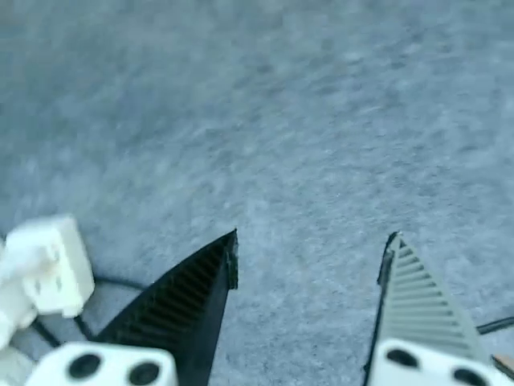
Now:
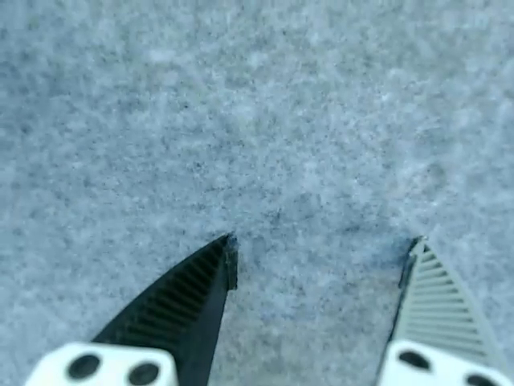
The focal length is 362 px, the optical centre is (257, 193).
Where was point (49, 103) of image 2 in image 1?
[268, 98]
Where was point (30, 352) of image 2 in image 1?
[257, 258]
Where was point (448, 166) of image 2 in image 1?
out of view
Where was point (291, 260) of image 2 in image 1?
[428, 171]
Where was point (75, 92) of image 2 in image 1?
[285, 88]
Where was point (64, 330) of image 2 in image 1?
[280, 240]
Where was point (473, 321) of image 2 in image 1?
on the gripper
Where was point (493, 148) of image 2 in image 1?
out of view
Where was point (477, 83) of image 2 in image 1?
out of view
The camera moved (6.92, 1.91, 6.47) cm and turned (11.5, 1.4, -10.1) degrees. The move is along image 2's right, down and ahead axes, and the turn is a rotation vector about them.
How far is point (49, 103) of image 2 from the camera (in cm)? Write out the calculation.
Match in image 1: (268, 98)
Lens distortion: small
Without the rotation = (268, 98) rotated by (-11.5, -1.4, 10.1) degrees = (269, 175)
Parallax in x = 269 − 49 = 220 px
Pixels from centre = 269 − 257 = 12 px
Depth = (focal length × move right − pixels from centre × move ahead) / parallax = (362 × 6.92 − 12 × 6.47) / 220 = (2505.04 − 77.64) / 220 = 2427.4 / 220 = 11.0 cm
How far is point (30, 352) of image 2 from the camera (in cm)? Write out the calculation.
Match in image 1: (257, 258)
Lens distortion: small
Without the rotation = (257, 258) rotated by (-11.5, -1.4, 10.1) degrees = (229, 335)
Parallax in x = 229 − 30 = 199 px
Pixels from centre = 229 − 257 = -28 px
Depth = (focal length × move right − pixels from centre × move ahead) / parallax = (362 × 6.92 − (-28) × 6.47) / 199 = (2505.04 − (-181.16)) / 199 = 2686.2 / 199 = 13.5 cm
